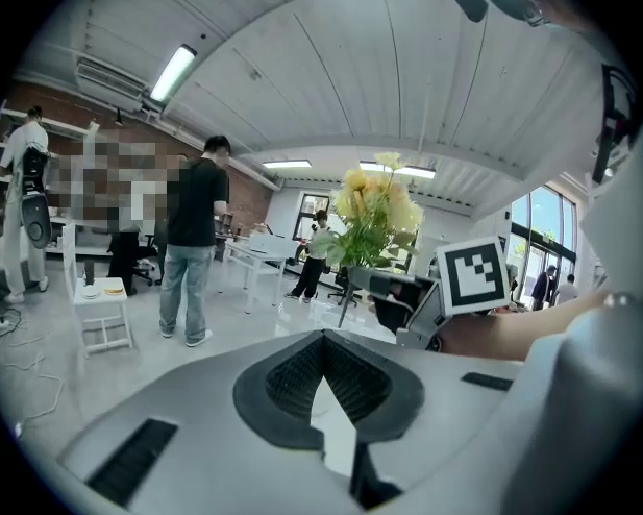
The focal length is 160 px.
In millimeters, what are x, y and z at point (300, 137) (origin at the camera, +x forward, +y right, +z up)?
(2342, -360, 2116)

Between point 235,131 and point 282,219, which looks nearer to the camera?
point 235,131

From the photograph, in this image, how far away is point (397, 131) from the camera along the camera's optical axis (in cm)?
166.4

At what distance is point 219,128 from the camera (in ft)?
6.580

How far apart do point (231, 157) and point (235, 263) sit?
2.629 meters

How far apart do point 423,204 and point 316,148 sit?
8.830 ft

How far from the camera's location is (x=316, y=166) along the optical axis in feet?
10.901

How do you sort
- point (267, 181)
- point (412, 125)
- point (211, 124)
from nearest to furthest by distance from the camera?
point (412, 125) → point (211, 124) → point (267, 181)

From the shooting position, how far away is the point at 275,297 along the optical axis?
220.2cm

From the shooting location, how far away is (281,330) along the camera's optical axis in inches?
65.40

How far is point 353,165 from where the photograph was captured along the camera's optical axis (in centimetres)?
289.3

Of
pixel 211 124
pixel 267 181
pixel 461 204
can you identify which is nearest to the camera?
pixel 211 124

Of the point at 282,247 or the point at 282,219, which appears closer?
the point at 282,247

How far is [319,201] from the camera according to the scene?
434.3cm

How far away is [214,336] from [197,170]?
4.602 feet

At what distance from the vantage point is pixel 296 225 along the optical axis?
14.699 feet

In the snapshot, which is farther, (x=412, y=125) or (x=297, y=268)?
(x=297, y=268)

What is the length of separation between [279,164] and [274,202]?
75.86 inches

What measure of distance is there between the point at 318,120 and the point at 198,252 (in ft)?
7.619

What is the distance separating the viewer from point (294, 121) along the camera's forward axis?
194.2 cm

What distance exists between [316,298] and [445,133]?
3255 millimetres

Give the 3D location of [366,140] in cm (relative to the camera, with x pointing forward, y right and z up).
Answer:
(193.2, 65.9, 171.0)

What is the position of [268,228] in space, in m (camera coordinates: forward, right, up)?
(1.895, -0.667, 0.360)
